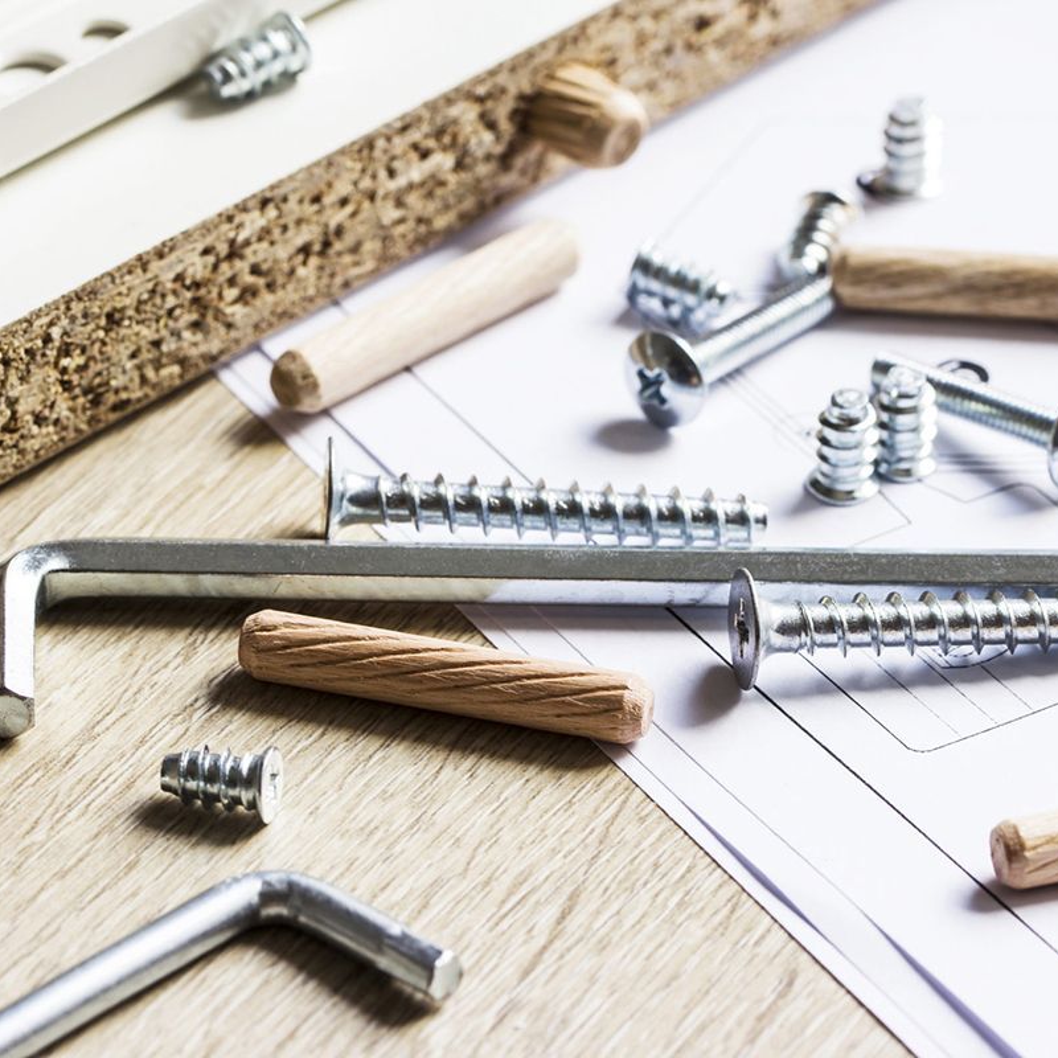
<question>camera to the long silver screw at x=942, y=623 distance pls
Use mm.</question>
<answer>It's about 318mm away.</answer>
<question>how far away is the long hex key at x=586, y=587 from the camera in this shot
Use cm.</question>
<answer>32.5cm from the camera.</answer>
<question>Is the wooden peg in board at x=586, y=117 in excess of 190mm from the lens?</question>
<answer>Yep.</answer>
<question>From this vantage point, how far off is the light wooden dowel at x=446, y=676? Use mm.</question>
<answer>About 311mm.</answer>
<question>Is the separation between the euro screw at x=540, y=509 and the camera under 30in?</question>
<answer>Yep.</answer>
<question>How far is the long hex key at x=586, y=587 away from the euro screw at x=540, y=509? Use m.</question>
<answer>Roughly 0.012m in a straight line.</answer>
